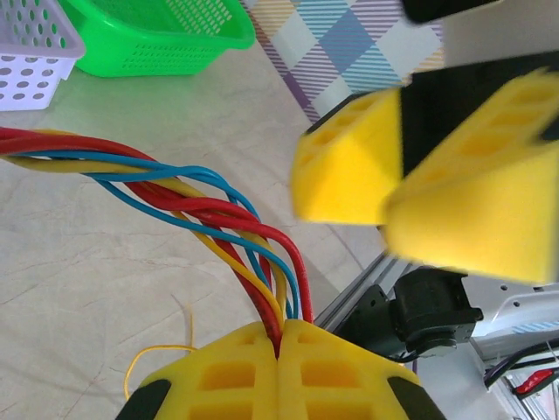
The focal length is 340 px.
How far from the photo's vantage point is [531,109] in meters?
0.085

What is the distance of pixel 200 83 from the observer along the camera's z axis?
498 millimetres

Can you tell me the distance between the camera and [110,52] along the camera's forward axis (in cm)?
33.6

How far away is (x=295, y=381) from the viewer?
62 mm

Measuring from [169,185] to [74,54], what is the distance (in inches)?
9.97

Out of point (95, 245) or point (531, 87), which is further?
point (95, 245)

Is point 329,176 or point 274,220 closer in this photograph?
point 329,176

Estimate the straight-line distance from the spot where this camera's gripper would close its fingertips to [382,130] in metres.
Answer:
0.085

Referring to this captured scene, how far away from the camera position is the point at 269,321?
0.082 metres

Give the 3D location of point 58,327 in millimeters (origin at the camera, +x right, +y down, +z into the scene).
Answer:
(-155, 83, 243)

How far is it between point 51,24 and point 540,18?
0.331 m

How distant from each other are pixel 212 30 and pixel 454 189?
504mm

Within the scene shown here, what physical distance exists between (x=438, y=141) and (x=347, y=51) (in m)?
0.624

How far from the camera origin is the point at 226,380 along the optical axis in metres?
0.071

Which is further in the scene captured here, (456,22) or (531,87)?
(456,22)

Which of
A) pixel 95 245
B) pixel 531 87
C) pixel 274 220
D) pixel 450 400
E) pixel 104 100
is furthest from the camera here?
pixel 450 400

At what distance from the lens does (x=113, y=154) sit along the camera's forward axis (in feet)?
0.256

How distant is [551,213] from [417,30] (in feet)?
2.173

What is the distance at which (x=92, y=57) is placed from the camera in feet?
1.117

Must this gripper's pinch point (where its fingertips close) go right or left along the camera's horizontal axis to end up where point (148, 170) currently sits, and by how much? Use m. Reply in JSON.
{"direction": "left", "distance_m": 0.030}

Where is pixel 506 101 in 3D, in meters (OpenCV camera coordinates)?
(0.063, -0.030, 0.092)

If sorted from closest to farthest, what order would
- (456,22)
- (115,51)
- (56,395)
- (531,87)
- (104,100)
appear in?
(531,87), (456,22), (56,395), (115,51), (104,100)

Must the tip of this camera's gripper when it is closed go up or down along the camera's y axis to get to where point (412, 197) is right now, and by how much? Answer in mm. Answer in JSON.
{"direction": "up", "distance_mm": 38}

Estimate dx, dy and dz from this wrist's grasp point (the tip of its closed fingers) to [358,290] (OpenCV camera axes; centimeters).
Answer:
(12.4, 8.2, 41.8)

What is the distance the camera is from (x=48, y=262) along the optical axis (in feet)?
0.849

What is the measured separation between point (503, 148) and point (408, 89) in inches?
2.66

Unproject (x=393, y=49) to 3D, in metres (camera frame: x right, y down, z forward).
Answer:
(0.224, -0.305, 0.642)
